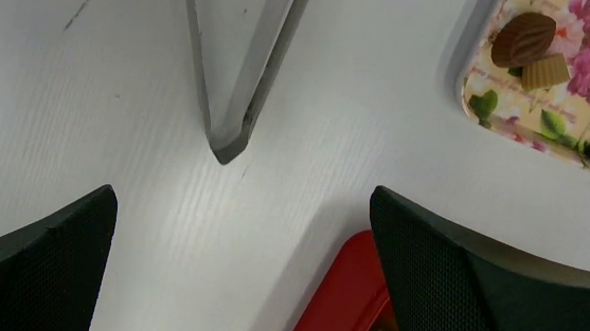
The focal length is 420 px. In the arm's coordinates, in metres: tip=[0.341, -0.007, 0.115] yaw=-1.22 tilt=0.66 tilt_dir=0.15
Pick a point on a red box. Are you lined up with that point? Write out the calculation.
Red box: at (351, 296)
Going straight down, the gripper lands at: (218, 142)
Gap right in the image ~ 0.074 m
Gap up in the image ~ -0.089 m
Image right, in the arm's axes = (cos(yaw), sin(yaw)) = (cos(-1.22), sin(-1.22)) = (0.344, -0.939)
Image up, in the arm's axes = (-sin(yaw), cos(yaw)) = (0.939, 0.344)
Move = gap right * image right + gap up * image up = 0.074 * (0.344, -0.939) + (-0.089) * (0.939, 0.344) = (-0.058, -0.100) m
New position = tip + move = (0.341, -0.007) + (-0.058, -0.100) = (0.283, -0.107) m
Length of the move = sqrt((-0.058)**2 + (-0.100)**2) = 0.116 m
Lined up (within 0.02 m)? 0.116 >= 0.02, so no
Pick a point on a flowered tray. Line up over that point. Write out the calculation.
Flowered tray: at (549, 121)
Going straight down, the gripper lands at: (218, 142)
Gap right in the image ~ 0.216 m
Gap up in the image ~ 0.009 m
Image right, in the arm's axes = (cos(yaw), sin(yaw)) = (cos(-1.22), sin(-1.22)) = (0.344, -0.939)
Image up, in the arm's axes = (-sin(yaw), cos(yaw)) = (0.939, 0.344)
Move = gap right * image right + gap up * image up = 0.216 * (0.344, -0.939) + 0.009 * (0.939, 0.344) = (0.083, -0.200) m
New position = tip + move = (0.341, -0.007) + (0.083, -0.200) = (0.424, -0.207) m
Length of the move = sqrt(0.083**2 + (-0.200)**2) = 0.217 m
Lined up to begin with (within 0.02 m)? 0.217 >= 0.02, so no
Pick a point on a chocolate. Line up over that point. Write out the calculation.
Chocolate: at (522, 41)
Going straight down, the gripper lands at: (218, 142)
Gap right in the image ~ 0.173 m
Gap up in the image ~ 0.059 m
Image right, in the arm's axes = (cos(yaw), sin(yaw)) = (cos(-1.22), sin(-1.22)) = (0.344, -0.939)
Image up, in the arm's axes = (-sin(yaw), cos(yaw)) = (0.939, 0.344)
Move = gap right * image right + gap up * image up = 0.173 * (0.344, -0.939) + 0.059 * (0.939, 0.344) = (0.115, -0.142) m
New position = tip + move = (0.341, -0.007) + (0.115, -0.142) = (0.456, -0.149) m
Length of the move = sqrt(0.115**2 + (-0.142)**2) = 0.183 m
Lined up to begin with (within 0.02 m)? 0.183 >= 0.02, so no
